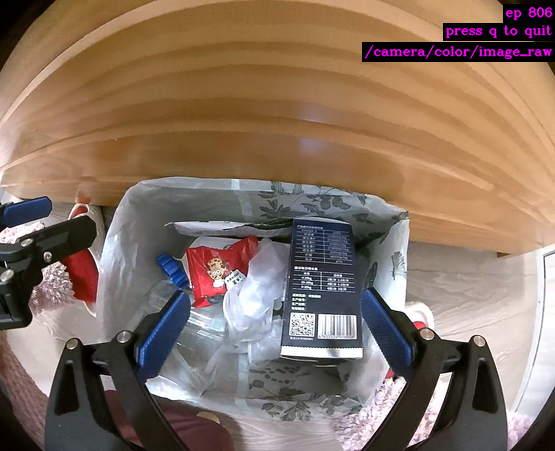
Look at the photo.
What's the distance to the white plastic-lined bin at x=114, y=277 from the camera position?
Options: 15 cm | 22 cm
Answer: 15 cm
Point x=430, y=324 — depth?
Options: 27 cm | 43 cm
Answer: 27 cm
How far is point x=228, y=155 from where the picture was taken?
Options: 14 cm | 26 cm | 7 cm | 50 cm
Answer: 14 cm
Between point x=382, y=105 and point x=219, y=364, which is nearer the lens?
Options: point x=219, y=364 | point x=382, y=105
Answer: point x=382, y=105
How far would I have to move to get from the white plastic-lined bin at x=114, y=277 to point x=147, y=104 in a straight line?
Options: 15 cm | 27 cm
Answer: 15 cm
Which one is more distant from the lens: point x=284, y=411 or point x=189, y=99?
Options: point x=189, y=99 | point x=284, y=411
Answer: point x=284, y=411
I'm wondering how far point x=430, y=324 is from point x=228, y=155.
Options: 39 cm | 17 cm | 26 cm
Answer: 39 cm
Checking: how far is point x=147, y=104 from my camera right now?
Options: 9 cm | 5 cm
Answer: 9 cm
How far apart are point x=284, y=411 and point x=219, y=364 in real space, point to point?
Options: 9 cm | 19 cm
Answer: 9 cm
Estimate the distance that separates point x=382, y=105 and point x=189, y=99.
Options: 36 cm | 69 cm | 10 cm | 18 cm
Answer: 10 cm
